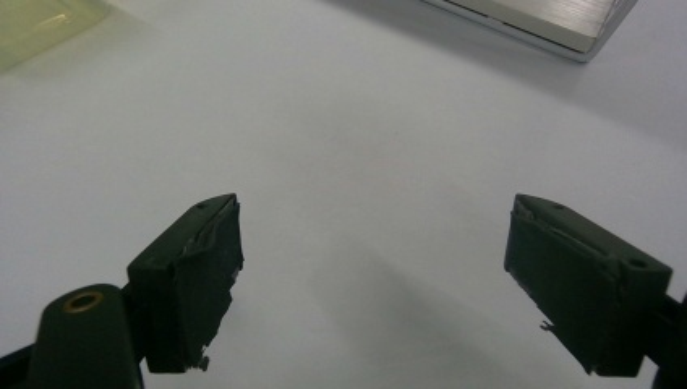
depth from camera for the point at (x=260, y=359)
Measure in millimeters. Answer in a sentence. I'd say 125 mm.
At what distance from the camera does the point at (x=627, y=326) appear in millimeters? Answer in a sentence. I'd say 62 mm.
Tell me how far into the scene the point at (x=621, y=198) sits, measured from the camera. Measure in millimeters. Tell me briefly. Maybe 165 mm.
